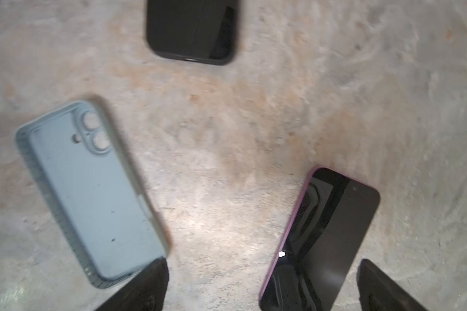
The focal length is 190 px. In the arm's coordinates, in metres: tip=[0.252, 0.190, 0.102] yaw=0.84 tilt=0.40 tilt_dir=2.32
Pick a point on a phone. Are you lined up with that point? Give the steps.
Phone: at (337, 203)
Where the gripper would land: (251, 209)
Offset right in the image: about 0.080 m
Offset up in the image: about 0.007 m
Image right, in the arm's axes = (cos(yaw), sin(yaw)) = (cos(0.84), sin(0.84)) = (0.667, 0.745)
Image up, in the arm's axes = (-sin(yaw), cos(yaw)) = (-0.745, 0.667)
Move = offset right * image right + offset up * image up = 0.080 * (0.667, 0.745) + 0.007 * (-0.745, 0.667) = (0.048, 0.064) m
New position = tip + move = (0.252, 0.190) + (0.048, 0.064) = (0.300, 0.254) m
Distance to move = sqrt(0.048^2 + 0.064^2) = 0.080 m
Lined up (within 0.02 m)? 0.080 >= 0.02, so no
